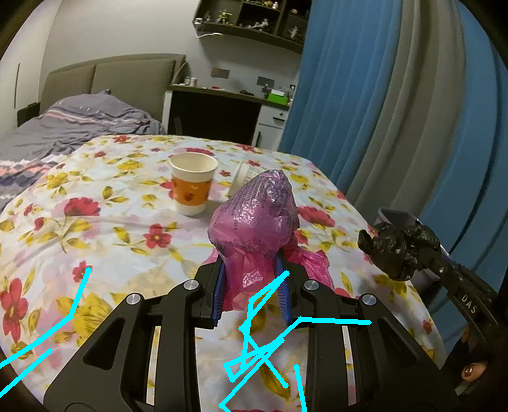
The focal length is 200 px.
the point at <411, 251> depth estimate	14.5 centimetres
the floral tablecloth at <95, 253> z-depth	17.3 centimetres
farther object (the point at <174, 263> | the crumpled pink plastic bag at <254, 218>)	The point at <174, 263>
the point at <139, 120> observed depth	112.0 centimetres
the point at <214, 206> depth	31.9 centimetres
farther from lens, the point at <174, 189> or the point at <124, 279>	The point at <174, 189>
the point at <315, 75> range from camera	97.1 centimetres
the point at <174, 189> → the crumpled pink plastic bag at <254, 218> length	21.0 centimetres
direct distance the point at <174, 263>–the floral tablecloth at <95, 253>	10.8 centimetres
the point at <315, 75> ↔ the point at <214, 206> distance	113.3 centimetres
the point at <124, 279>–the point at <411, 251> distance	30.5 centimetres
